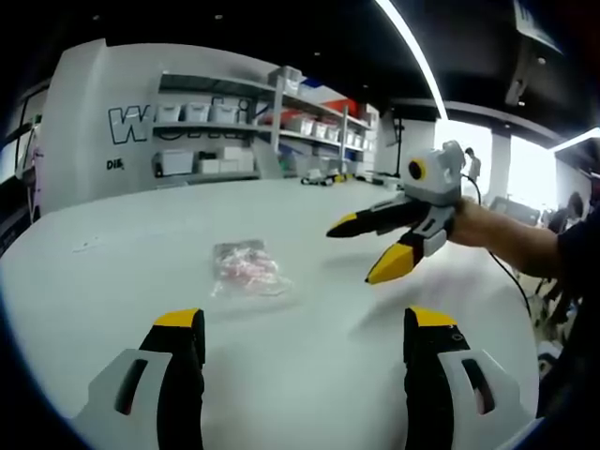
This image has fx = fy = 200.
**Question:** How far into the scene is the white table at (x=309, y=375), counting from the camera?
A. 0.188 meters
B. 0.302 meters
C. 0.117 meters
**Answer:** C

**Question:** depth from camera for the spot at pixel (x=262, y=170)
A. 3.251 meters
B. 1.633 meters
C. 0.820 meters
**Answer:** B

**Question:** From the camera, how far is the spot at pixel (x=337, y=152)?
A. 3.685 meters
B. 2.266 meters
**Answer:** A

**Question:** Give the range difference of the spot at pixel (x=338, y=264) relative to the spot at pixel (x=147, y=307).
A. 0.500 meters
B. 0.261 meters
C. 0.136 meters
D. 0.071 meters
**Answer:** C

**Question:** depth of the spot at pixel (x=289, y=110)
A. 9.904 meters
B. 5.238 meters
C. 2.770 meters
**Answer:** C

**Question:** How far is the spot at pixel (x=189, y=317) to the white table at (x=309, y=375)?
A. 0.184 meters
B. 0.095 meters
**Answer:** B

